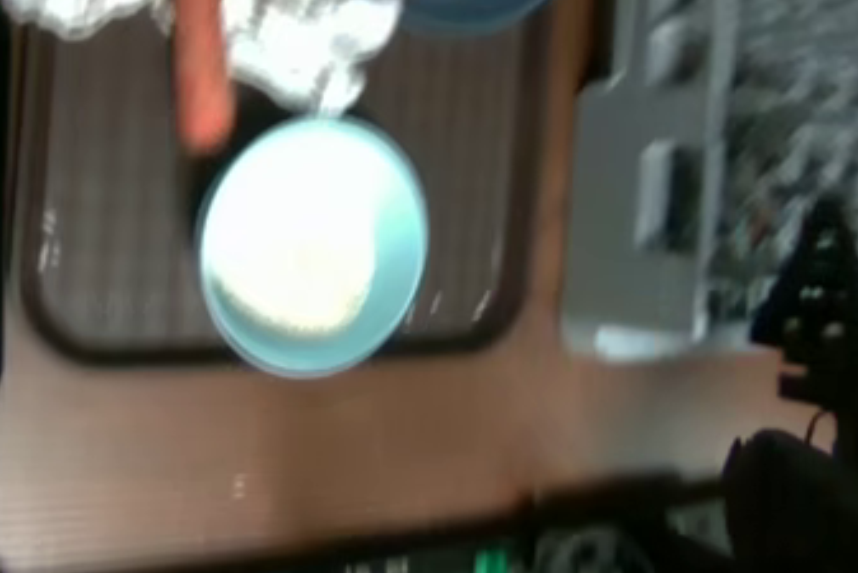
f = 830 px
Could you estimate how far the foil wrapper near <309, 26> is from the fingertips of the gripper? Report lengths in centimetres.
Around 32.7 centimetres
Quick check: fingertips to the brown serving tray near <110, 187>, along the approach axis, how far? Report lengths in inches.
Around 11.0 inches
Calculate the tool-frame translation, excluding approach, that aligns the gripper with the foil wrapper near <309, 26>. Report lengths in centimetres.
Left: 1.3 centimetres, down: 3.8 centimetres
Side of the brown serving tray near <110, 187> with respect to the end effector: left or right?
Left
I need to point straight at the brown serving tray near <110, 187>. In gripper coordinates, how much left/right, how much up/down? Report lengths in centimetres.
Left: 10.6 centimetres, down: 10.3 centimetres
